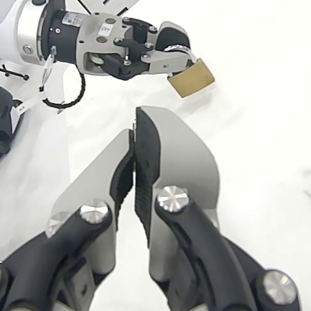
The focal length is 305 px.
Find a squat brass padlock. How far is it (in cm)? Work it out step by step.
Position in the image: (192, 77)
Opposite edges: (175, 90), (208, 69)
Span in the image = sqrt((208 - 175)**2 + (90 - 69)**2) = 39 px
Real span ~ 4.4 cm
Distance = focal length * real span / span in the image = 305 * 4.4 / 39 = 34.4 cm
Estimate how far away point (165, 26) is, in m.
0.33
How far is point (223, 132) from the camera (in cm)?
30.6
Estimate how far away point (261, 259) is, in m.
0.22
